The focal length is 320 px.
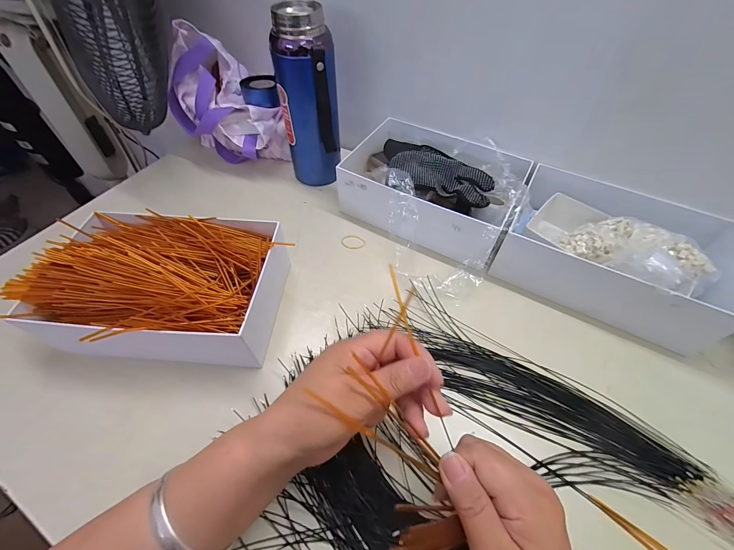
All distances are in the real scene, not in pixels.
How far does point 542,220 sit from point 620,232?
102 mm

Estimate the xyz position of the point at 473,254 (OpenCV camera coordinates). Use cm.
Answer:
(12.9, -2.6, 39.1)

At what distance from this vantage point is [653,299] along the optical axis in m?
0.325

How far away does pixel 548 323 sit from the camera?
14.75 inches

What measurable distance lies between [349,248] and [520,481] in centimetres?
32.3

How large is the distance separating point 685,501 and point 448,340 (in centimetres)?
23.2

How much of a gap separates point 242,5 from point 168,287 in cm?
47.4

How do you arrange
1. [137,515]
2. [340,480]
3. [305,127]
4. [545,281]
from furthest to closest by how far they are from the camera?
1. [305,127]
2. [545,281]
3. [340,480]
4. [137,515]

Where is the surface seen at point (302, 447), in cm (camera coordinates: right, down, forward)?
(-4.2, 11.4, 21.0)

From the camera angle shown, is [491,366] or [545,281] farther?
[545,281]

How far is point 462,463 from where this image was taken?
0.212 m

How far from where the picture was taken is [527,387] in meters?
0.335

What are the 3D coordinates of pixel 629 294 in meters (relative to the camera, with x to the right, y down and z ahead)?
(0.278, 0.020, 0.339)

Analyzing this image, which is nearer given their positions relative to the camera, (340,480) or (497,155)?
(340,480)

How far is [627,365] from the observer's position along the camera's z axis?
34.0 centimetres

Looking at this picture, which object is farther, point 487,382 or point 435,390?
point 487,382

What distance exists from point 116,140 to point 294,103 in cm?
43.2

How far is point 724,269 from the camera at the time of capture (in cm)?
34.9

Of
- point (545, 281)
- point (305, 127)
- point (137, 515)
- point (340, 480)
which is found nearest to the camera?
point (137, 515)

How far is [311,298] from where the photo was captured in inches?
15.93

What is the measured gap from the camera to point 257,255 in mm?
342

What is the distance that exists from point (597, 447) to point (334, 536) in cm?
24.9

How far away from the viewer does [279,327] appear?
378 millimetres
